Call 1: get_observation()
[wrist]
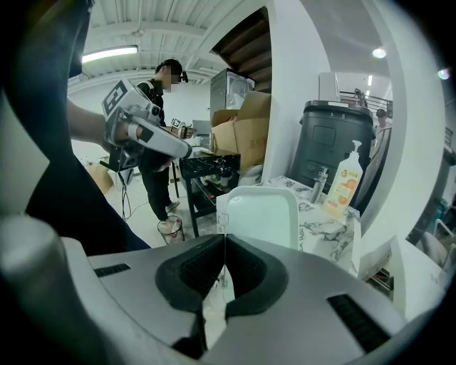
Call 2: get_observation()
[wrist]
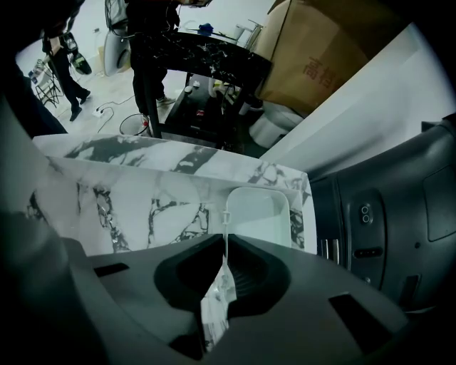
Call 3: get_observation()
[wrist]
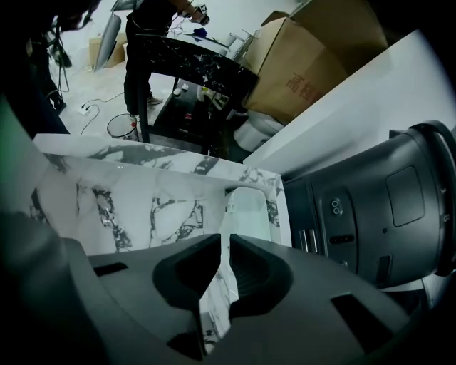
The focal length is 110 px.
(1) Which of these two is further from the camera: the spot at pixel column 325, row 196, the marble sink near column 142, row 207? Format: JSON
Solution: {"value": "spot at pixel column 325, row 196"}
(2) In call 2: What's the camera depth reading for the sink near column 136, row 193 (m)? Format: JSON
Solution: {"value_m": 0.191}
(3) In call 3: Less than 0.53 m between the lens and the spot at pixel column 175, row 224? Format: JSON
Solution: {"value": true}
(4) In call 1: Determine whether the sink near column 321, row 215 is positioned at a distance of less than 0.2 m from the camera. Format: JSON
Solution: {"value": false}
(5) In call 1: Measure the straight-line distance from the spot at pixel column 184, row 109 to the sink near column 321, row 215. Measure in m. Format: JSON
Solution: {"value_m": 3.602}
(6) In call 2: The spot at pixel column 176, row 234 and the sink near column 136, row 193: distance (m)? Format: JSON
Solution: {"value_m": 0.125}
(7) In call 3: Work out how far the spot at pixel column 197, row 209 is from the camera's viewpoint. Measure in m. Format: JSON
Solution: {"value_m": 0.272}
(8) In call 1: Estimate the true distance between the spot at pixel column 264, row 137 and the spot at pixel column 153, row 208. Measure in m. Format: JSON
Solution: {"value_m": 1.398}
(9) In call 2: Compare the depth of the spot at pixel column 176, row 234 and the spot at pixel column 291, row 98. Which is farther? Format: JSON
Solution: {"value": "spot at pixel column 291, row 98"}
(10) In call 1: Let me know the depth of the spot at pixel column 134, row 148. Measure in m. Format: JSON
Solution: {"value_m": 0.154}
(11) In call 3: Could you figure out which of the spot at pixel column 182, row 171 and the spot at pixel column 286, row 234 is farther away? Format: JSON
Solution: {"value": "spot at pixel column 286, row 234"}
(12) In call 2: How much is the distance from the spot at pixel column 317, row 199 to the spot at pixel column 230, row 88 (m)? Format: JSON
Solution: {"value_m": 1.017}
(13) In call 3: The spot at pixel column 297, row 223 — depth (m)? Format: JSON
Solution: {"value_m": 0.396}
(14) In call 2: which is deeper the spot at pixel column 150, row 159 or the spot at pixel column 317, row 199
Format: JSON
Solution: {"value": "spot at pixel column 317, row 199"}
